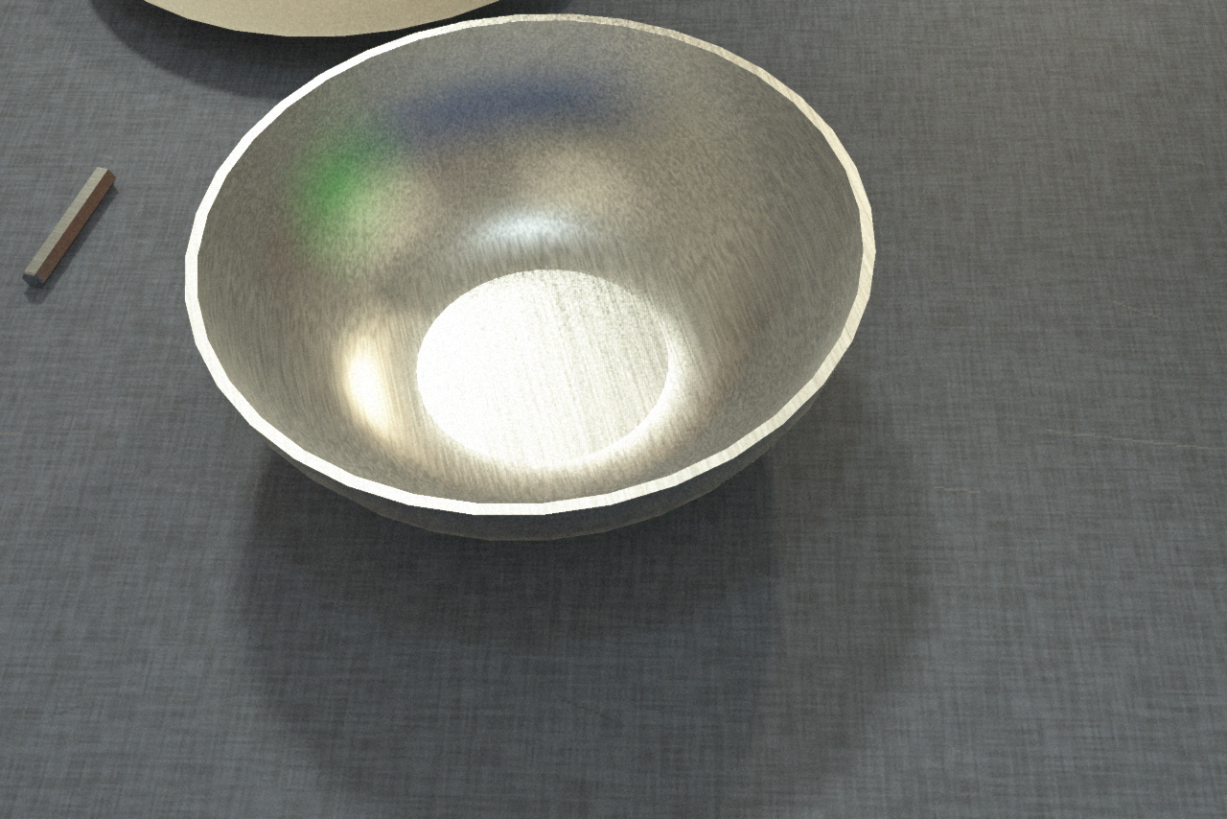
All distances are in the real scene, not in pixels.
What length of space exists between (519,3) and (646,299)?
146 mm

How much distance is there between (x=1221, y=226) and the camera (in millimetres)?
478

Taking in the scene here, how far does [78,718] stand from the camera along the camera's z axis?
1.280 ft

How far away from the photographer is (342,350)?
1.459 feet

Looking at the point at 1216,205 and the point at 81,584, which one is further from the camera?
the point at 1216,205

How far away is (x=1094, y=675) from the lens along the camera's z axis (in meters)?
0.389

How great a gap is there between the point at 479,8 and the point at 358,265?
0.135m

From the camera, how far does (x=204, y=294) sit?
404 millimetres

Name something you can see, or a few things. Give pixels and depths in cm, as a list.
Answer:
- bowl [530, 273]: 47.0 cm

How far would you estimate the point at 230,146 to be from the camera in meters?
0.513

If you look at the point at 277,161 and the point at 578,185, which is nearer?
the point at 277,161

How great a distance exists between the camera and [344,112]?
1.495ft

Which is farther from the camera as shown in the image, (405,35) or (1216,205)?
(405,35)

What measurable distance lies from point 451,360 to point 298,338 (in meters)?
0.042

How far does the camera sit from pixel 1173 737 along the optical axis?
0.378 meters

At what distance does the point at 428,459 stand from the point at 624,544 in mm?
57

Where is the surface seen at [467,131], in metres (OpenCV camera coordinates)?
(-0.042, -0.080, 0.473)

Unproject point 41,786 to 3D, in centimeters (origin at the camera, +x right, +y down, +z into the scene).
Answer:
(-13.3, 8.8, 37.9)
